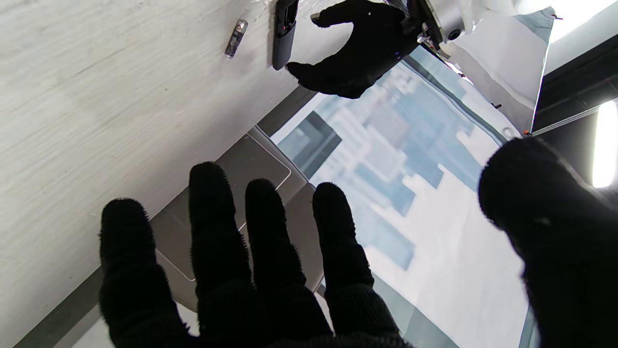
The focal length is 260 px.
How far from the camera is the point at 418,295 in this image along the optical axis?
2.239 ft

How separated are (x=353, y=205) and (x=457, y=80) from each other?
29.53 inches

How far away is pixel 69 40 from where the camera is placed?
5.75 inches

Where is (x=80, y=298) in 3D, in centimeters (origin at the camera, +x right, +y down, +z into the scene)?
(-39.6, 21.7, 45.8)

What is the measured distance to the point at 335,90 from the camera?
399mm

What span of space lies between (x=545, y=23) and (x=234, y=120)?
10.142ft

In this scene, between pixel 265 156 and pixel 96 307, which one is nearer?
pixel 96 307

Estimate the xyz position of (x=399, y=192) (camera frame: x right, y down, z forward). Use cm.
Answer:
(27.8, 5.1, 78.1)

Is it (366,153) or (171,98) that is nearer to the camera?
(171,98)

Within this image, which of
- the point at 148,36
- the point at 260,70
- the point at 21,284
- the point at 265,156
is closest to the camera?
the point at 148,36

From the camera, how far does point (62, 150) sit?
20.0 centimetres

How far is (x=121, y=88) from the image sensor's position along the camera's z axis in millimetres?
205

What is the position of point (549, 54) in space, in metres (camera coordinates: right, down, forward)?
(3.217, -1.597, 3.415)

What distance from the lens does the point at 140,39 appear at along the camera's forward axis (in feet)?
0.611

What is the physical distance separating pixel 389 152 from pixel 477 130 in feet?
1.460

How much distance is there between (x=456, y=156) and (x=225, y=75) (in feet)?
2.795

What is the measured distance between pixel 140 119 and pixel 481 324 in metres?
0.908

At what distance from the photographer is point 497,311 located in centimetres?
74.1

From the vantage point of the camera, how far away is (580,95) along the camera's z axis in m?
3.323

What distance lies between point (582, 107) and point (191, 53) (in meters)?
4.793

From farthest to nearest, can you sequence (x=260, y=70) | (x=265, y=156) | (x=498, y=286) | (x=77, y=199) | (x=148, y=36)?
(x=498, y=286), (x=265, y=156), (x=260, y=70), (x=77, y=199), (x=148, y=36)

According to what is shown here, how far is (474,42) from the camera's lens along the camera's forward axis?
173.4 centimetres

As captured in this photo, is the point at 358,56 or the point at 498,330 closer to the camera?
the point at 358,56
